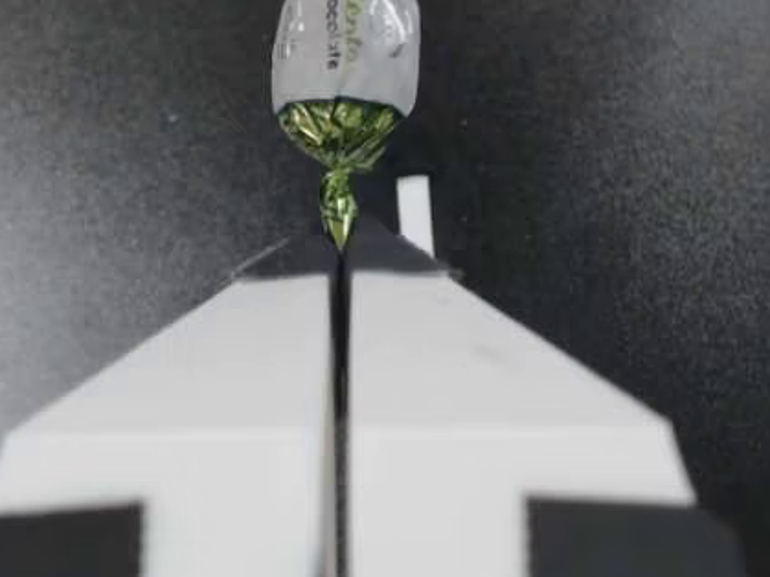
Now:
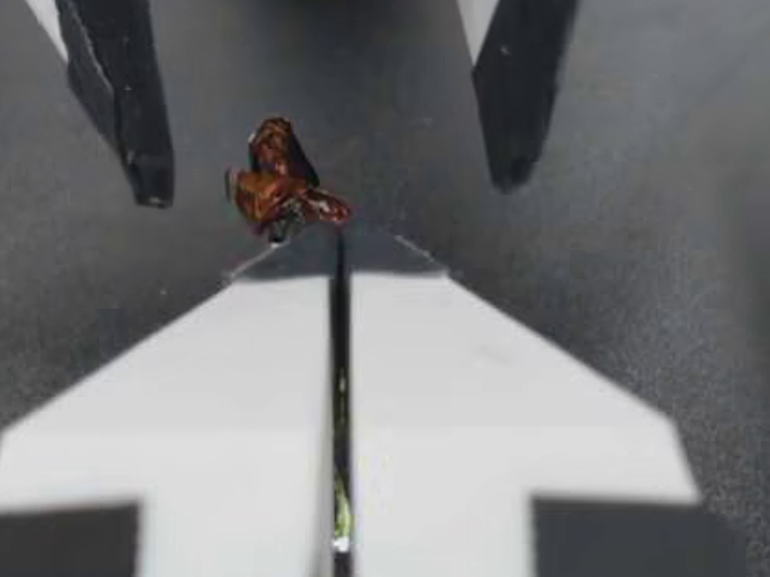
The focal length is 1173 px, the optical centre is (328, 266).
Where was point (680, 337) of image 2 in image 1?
[730, 5]
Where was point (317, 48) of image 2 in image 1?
out of view
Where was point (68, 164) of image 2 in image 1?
out of view
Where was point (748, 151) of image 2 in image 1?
out of view
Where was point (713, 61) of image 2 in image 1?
out of view
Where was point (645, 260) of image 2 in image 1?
out of view
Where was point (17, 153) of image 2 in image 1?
out of view
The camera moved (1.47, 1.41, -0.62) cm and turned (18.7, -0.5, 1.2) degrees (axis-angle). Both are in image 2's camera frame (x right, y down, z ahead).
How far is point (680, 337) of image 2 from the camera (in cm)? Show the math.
Same point in image 1: (730, 5)
Lens distortion: small
With the camera's turn undone = (730, 5) rotated by (-18.7, 0.5, -1.2) degrees = (732, 384)
Disparity in x = 732 - 680 = 52 px
Pixels from centre = 732 - 328 = 404 px
Depth = (focal length × move right - pixels from centre × move ahead) / disparity = (1173 × 1.47 - 404 × (-0.62)) / 52 = (1724.31 - (-250.48)) / 52 = 1974.79 / 52 = 38.0 cm
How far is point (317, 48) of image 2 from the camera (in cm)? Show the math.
Same point in image 1: out of view, so can't triangulate
Depth by eye ≈ 47.0 cm
